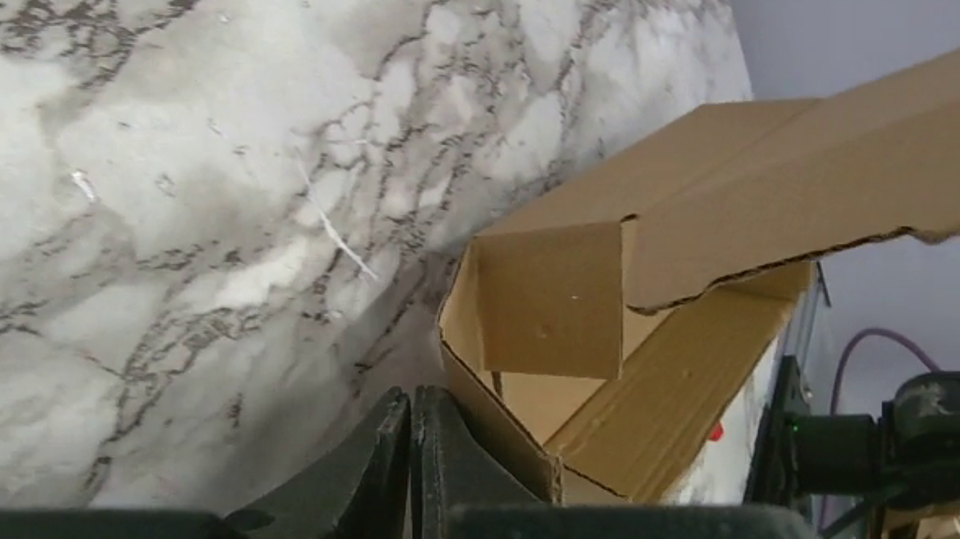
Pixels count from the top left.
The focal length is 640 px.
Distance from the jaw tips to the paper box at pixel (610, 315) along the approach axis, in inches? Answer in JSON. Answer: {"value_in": 0.8}
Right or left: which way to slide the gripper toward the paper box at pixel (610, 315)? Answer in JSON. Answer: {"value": "right"}
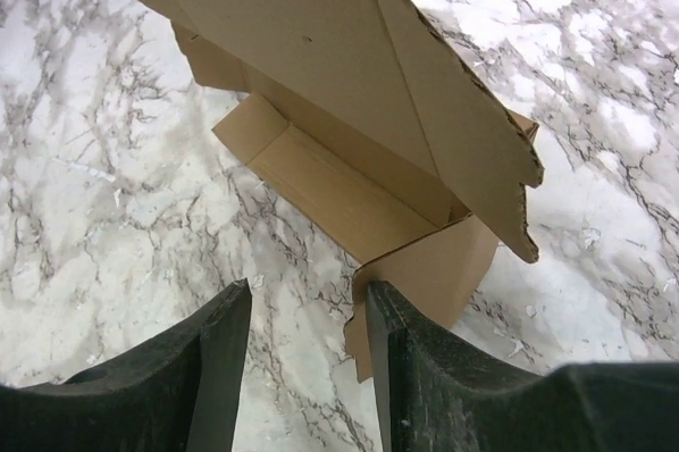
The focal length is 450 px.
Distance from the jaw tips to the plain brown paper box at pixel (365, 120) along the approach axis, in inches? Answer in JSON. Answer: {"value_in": 2.2}
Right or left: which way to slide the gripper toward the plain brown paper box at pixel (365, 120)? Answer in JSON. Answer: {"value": "right"}
